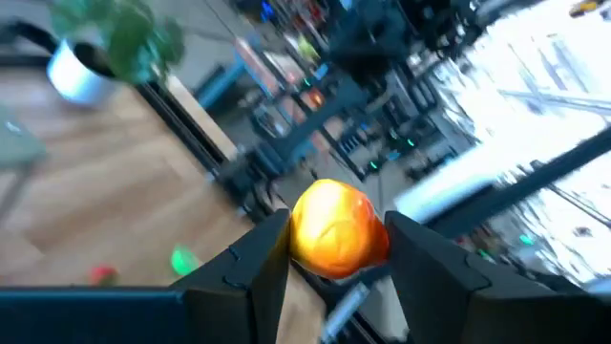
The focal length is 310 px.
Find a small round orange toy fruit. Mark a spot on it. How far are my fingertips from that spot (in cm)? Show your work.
Where the fingertips would meet: pixel (335, 228), depth ≈ 11.0 cm
Small round orange toy fruit: pixel (338, 232), depth ≈ 8.4 cm
Forward = object depth - fingertip depth = 8.4 - 11.0 = -2.6 cm
Right of the fingertips ≈ -0.2 cm
Down from the fingertips ≈ -0.3 cm
Straight-line distance = sqrt(forward^2 + right^2 + down^2) = sqrt((-2.6)^2 + (-0.2)^2 + (-0.3)^2) = 2.6 cm
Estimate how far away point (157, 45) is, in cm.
45.4
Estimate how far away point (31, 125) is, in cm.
44.2
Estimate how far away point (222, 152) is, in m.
0.77
